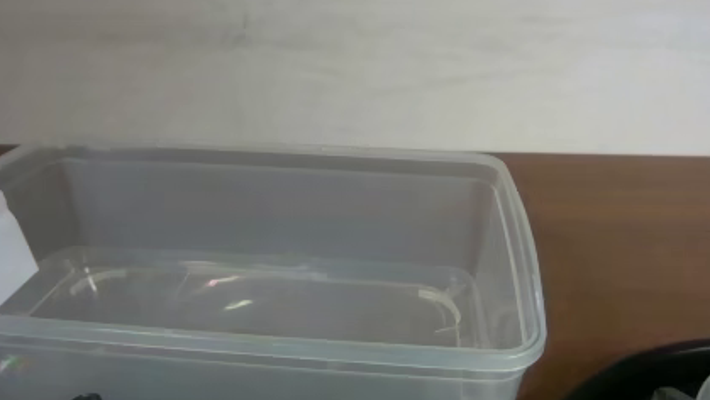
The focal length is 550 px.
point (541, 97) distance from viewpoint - 59.2 centimetres
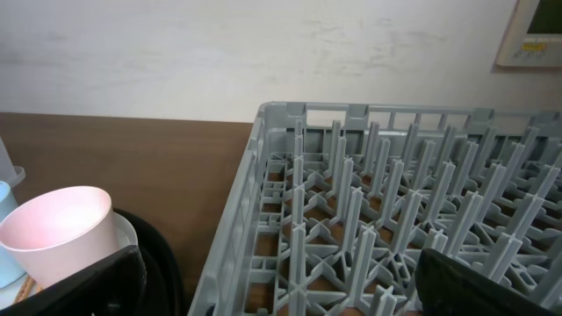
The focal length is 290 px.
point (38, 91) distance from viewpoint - 65.4 centimetres
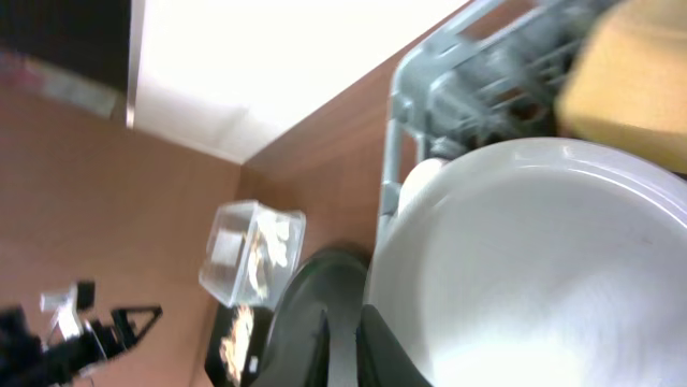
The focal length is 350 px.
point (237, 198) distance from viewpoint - 118.6 centimetres
